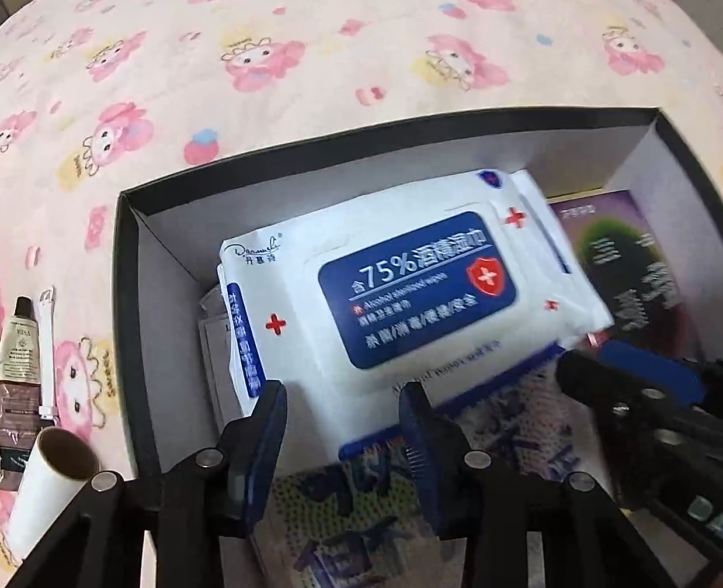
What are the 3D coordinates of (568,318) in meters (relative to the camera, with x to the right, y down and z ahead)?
(0.121, 0.013, 0.185)

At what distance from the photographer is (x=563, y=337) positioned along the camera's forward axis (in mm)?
184

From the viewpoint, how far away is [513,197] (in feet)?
0.671

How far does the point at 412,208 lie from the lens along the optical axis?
19.7 centimetres

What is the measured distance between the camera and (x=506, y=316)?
0.186 m

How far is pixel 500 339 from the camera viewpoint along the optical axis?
18.2 cm

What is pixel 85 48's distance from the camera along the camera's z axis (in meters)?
0.355

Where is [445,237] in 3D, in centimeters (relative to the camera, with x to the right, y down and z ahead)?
(4.7, -3.2, 19.5)

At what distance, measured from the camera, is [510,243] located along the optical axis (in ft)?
0.643

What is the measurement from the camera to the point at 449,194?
0.201 m

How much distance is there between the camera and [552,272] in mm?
192
